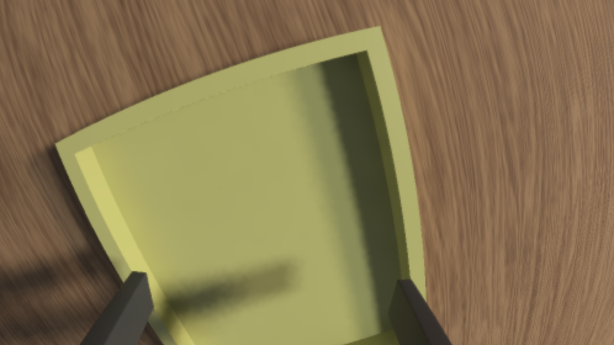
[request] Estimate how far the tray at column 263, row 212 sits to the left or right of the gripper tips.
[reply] Left: 4 millimeters.
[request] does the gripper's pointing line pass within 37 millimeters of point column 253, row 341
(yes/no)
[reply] No.
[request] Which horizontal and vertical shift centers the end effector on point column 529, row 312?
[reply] Right: 177 millimeters; down: 62 millimeters.
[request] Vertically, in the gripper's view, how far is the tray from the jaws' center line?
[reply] Up: 18 millimeters.
